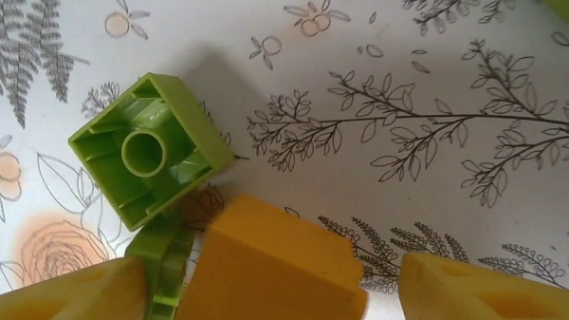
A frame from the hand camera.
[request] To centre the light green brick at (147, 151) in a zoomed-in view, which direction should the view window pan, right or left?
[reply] Left.
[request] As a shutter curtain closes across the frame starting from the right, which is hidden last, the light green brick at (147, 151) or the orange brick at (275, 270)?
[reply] The light green brick.
